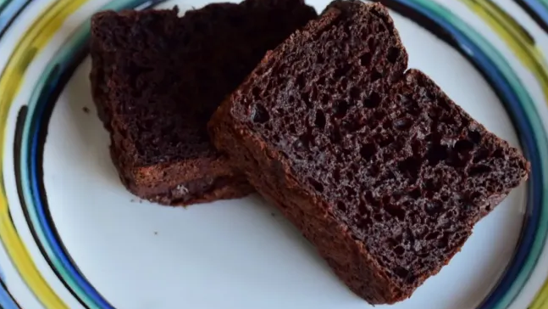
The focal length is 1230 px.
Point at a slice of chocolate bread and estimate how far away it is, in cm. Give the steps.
Position in the image: (364, 151)
Edge pixels: (268, 54), (461, 245)
Size in pixels = √((461 − 268)² + (245 − 54)²) = 272 px
Physical size ≈ 8.5 cm
Distance = focal length × physical size / size in pixels = 1230 × 8.5 / 272 = 38.4 cm
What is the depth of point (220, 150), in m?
0.393
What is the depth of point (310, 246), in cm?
40.0
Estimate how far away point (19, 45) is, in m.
0.422
